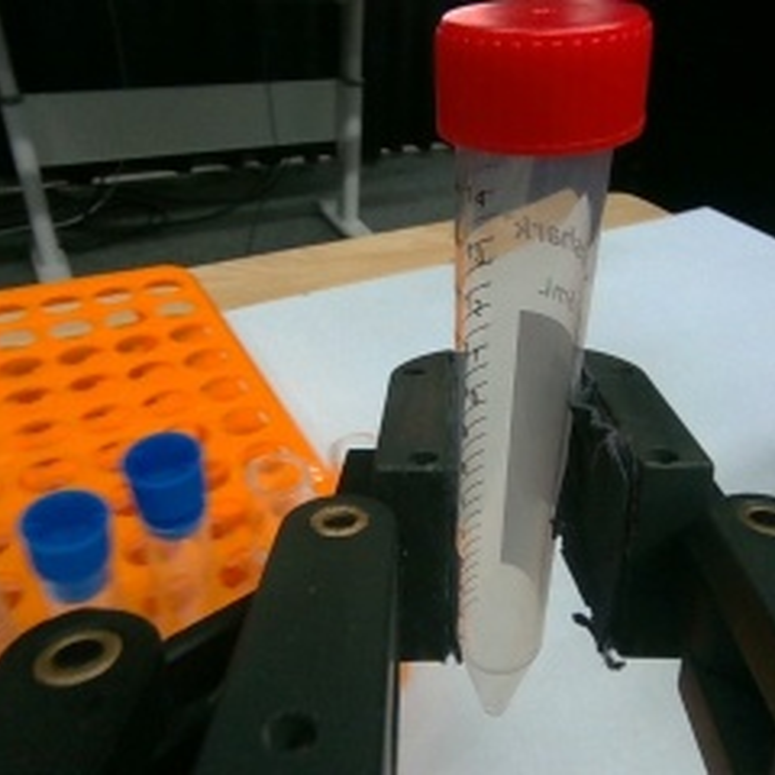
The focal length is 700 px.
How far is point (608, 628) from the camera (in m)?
0.083
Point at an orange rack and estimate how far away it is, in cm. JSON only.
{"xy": [59, 369], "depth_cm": 27.9}
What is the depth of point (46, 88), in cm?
159.7
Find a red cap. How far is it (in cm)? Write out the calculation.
Pixel: (544, 59)
Opposite edges: (437, 77), (647, 77)
Apparent size = 647 - 437 = 210 px
Actual size ≈ 1.9 cm
Depth = focal length * actual size / apparent size = 700 * 1.9 / 210 = 6.3 cm
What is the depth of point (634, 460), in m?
0.075
